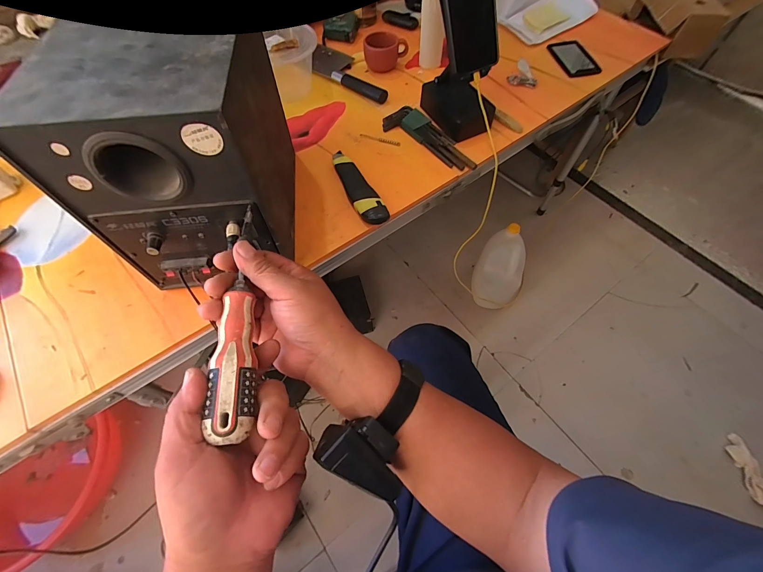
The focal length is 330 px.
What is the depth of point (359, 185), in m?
0.478
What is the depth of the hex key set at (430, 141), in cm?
53.3
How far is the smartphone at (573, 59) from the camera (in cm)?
64.4
